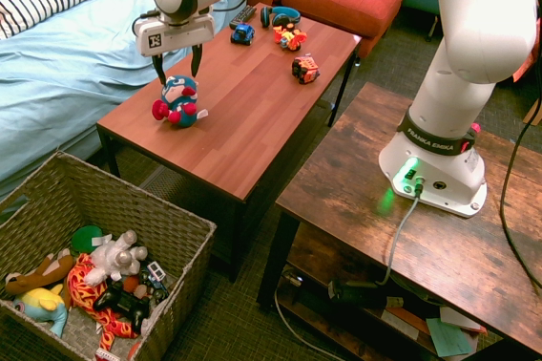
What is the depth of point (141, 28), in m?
0.836
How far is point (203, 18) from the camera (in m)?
0.891
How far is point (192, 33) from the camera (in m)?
0.909
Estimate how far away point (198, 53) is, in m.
0.962
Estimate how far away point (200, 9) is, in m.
0.737
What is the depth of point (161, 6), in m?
0.707
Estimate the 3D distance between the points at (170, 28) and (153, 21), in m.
0.040
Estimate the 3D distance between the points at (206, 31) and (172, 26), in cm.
9.9
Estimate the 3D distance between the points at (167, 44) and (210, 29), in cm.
11.7
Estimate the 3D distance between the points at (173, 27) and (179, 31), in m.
0.029
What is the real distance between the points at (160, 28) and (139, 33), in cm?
4.9
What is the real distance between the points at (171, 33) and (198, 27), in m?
0.071
